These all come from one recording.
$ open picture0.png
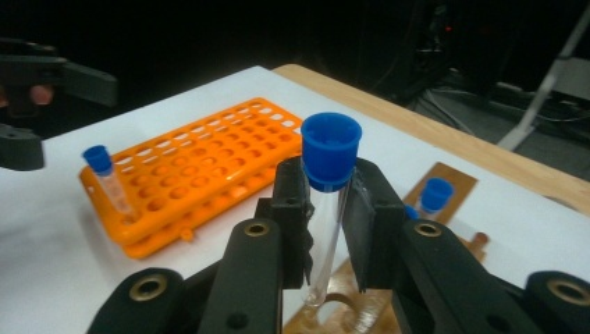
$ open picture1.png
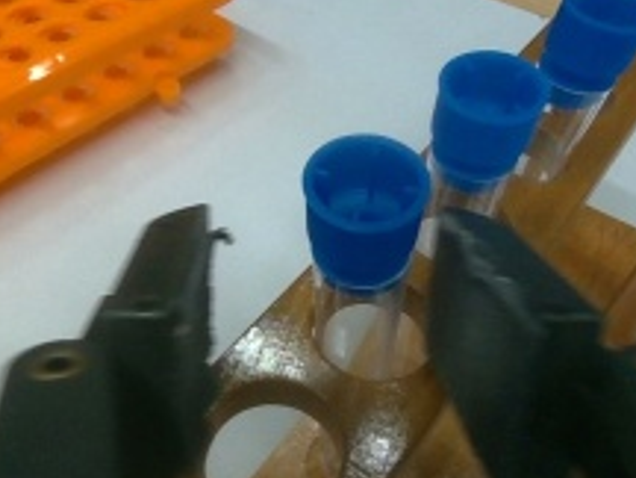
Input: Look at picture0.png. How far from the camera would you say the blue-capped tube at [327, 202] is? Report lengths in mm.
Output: 82 millimetres
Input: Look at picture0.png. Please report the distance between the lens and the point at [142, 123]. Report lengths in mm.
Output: 477 millimetres
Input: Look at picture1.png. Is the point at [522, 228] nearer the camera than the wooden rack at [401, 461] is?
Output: no
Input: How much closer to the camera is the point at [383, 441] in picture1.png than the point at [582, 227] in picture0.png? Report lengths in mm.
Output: 211 millimetres
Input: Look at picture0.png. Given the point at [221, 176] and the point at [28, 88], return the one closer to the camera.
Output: the point at [28, 88]
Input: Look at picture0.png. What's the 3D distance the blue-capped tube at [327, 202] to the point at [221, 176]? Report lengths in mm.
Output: 247 millimetres
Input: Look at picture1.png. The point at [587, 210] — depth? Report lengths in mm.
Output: 238 millimetres
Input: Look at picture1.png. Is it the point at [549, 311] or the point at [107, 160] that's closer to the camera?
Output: the point at [549, 311]
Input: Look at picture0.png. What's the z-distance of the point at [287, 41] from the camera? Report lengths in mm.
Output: 1612 millimetres
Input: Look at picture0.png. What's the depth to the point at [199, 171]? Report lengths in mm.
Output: 312 millimetres
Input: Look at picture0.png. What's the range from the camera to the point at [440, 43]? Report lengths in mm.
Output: 1755 millimetres
